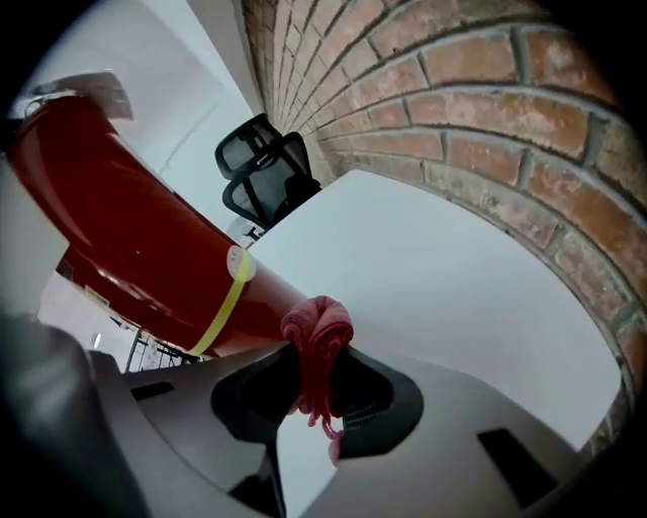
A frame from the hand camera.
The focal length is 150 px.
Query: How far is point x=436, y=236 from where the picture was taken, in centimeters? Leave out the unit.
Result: 20.0
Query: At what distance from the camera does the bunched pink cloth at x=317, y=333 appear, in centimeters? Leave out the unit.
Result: 9.4
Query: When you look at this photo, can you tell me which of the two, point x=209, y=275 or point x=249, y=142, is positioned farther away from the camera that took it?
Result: point x=249, y=142
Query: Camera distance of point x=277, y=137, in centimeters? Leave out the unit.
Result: 58.7
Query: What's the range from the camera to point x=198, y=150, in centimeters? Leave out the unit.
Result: 158.0
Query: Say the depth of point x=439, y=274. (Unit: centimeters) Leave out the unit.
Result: 17.0
